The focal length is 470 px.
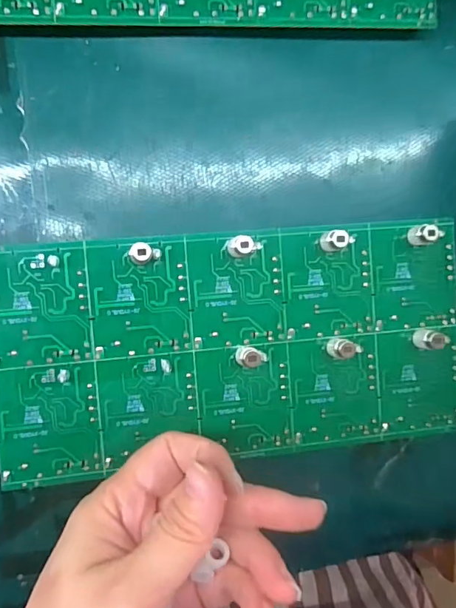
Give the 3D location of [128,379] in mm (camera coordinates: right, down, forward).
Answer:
(-46, 35, 210)

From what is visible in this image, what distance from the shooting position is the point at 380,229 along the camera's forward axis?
9.49 inches

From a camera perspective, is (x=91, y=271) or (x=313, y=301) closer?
(x=91, y=271)

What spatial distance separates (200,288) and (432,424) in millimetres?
138

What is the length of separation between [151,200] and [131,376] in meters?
0.08

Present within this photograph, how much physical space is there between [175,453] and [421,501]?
0.15 meters

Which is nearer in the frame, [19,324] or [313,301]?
[19,324]

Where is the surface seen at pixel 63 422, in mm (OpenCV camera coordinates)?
(-75, 54, 203)

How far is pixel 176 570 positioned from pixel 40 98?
201 mm

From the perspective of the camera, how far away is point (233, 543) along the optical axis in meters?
0.18

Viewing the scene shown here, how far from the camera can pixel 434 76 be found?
0.26m

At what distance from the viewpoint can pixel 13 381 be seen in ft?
0.65

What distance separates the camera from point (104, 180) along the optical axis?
0.21 m

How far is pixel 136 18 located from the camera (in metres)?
0.21

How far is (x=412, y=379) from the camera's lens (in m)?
0.25

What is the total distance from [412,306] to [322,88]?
0.382 ft

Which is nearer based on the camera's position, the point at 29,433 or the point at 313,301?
the point at 29,433

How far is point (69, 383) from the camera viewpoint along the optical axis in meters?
0.20

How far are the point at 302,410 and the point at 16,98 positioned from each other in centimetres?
19.7

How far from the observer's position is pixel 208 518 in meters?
0.16

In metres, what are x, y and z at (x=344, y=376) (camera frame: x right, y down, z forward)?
(0.056, 0.036, 0.238)
